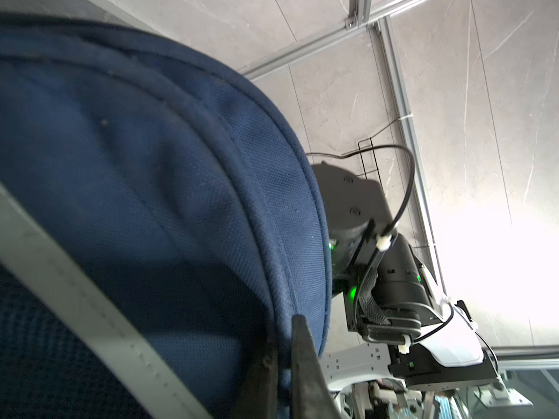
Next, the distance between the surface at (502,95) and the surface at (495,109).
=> 3.7 cm.
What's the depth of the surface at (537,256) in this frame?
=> 65.3 cm.
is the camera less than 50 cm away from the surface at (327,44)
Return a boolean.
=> False
